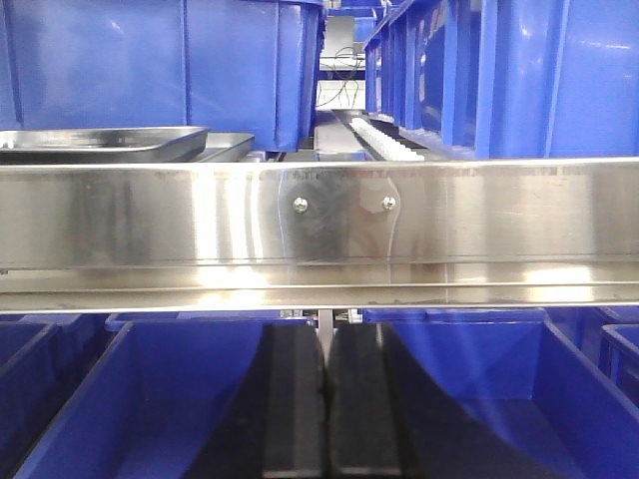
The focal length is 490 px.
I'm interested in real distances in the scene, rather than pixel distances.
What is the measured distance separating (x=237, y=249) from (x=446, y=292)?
13.4cm

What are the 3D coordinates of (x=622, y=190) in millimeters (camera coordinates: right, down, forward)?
(174, -19, 287)

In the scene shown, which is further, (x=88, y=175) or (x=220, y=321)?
(x=220, y=321)

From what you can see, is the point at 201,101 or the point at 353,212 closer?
the point at 353,212

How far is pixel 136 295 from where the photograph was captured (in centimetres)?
31.1

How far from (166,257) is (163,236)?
1.4cm

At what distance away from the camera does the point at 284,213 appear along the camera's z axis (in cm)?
29.8

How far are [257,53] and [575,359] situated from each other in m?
0.66

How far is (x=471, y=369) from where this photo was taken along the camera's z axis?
0.91 metres

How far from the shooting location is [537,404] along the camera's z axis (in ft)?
2.98

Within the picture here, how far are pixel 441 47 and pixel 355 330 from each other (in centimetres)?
45.2

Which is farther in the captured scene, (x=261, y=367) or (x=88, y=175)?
(x=88, y=175)

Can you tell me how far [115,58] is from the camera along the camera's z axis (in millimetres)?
542

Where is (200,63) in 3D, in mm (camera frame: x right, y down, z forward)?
(-130, -174, 541)

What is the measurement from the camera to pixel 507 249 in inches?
11.86

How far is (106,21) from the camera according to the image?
0.53 meters

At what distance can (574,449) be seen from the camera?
2.695ft
